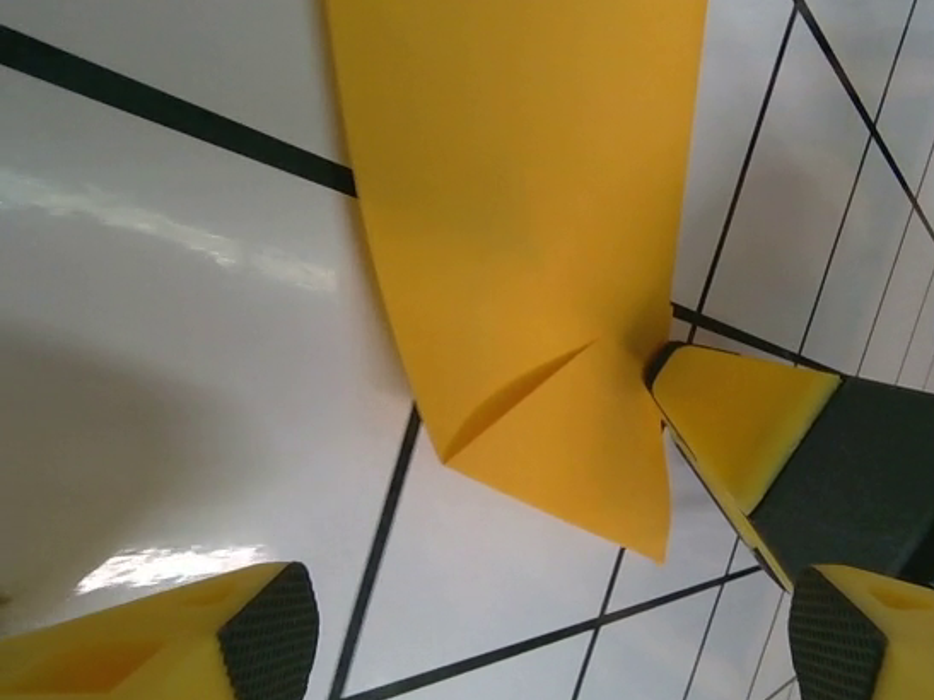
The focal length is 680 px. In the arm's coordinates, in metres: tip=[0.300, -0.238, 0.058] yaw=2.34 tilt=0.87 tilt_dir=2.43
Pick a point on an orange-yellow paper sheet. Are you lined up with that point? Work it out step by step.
Orange-yellow paper sheet: at (518, 70)
Where the gripper would land, going straight down: (349, 471)
Offset right in the image ≈ 0.044 m
Offset up in the image ≈ 0.067 m
Image right, in the arm's axes = (cos(yaw), sin(yaw)) = (cos(2.34), sin(2.34)) = (-0.696, 0.718)
Image up, in the arm's axes = (-sin(yaw), cos(yaw)) = (-0.718, -0.696)
Move = offset right × image right + offset up × image up = 0.044 × (-0.696, 0.718) + 0.067 × (-0.718, -0.696) = (-0.079, -0.015) m
Target = tip + move = (0.300, -0.238) + (-0.079, -0.015) = (0.221, -0.253) m
Distance to move = √((-0.079)² + (-0.015)²) = 0.080 m
Lined up (within 0.02 m)? 0.080 ≥ 0.02, so no
